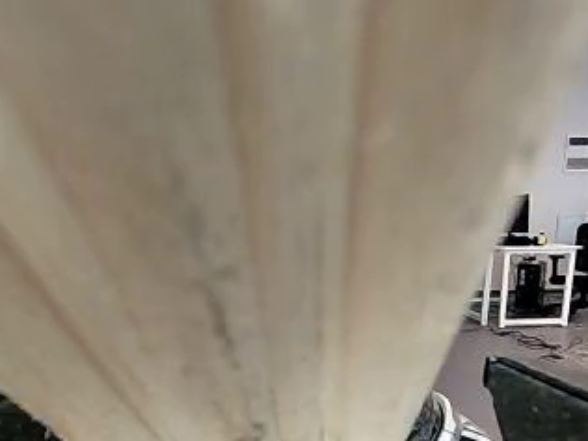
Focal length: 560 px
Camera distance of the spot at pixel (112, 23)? Around 33 millimetres.
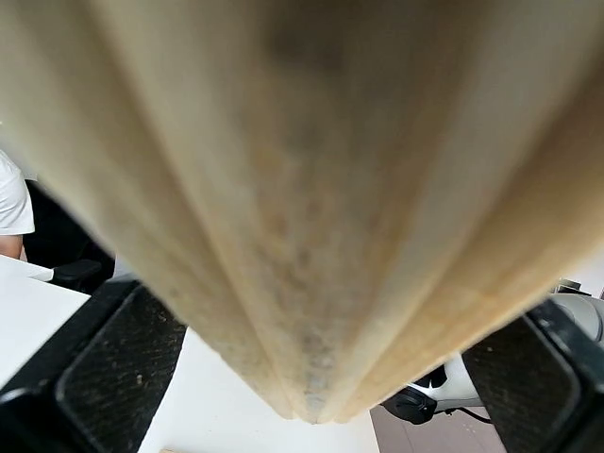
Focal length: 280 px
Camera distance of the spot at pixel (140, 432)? Around 68 millimetres.
